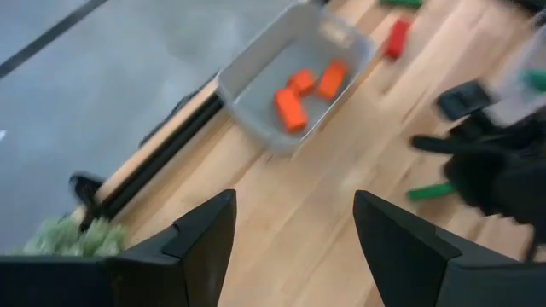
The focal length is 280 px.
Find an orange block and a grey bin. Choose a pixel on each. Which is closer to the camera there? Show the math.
Orange block: at (291, 109), depth ≈ 39.1 cm
Grey bin: at (308, 37), depth ≈ 44.5 cm
Comparison: 39.1 < 44.5
Closer: orange block
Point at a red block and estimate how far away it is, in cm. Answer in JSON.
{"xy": [398, 32], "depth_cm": 46.9}
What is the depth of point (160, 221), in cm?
36.7
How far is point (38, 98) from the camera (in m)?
1.361
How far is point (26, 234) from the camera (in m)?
1.176
